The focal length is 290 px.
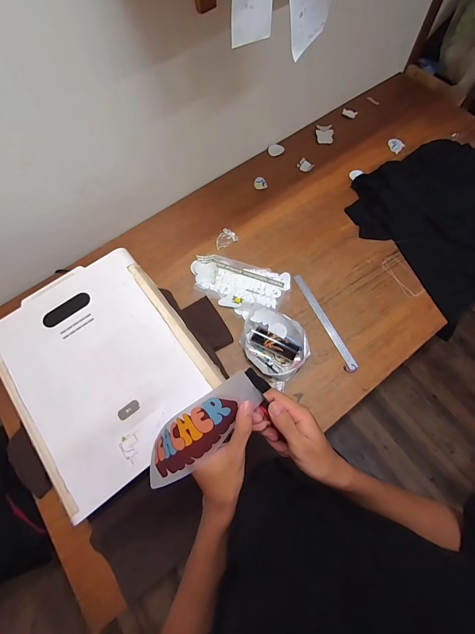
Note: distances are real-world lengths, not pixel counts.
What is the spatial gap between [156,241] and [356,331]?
2.312 ft

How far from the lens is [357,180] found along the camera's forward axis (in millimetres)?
1045

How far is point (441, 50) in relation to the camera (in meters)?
1.203

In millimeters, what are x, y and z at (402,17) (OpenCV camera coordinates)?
(659, -1195, 1148)

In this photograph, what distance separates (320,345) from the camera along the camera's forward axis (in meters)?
0.854

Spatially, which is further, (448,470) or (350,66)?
(448,470)

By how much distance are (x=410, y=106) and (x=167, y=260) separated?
1234 mm

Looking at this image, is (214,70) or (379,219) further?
(379,219)

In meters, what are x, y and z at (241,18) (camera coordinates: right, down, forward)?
(0.006, -0.463, 0.446)

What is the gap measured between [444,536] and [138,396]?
56.7cm

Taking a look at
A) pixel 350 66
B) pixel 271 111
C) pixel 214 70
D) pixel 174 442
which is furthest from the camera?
pixel 350 66

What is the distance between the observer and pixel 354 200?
104.2cm

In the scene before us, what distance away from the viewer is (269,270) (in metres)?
0.939

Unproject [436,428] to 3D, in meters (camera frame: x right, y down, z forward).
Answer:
(1.059, 0.594, 1.534)

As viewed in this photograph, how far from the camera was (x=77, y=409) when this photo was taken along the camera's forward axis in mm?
625

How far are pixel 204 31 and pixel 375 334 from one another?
3.055 feet

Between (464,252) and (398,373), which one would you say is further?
(398,373)

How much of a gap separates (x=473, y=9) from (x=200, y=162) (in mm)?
1191

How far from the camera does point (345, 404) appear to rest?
0.788m

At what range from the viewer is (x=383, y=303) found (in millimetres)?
905

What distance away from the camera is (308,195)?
41.76 inches

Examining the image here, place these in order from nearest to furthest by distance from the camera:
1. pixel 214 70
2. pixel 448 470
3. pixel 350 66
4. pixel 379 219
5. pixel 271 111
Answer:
pixel 214 70 < pixel 271 111 < pixel 379 219 < pixel 350 66 < pixel 448 470

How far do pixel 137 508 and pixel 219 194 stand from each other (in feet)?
3.192
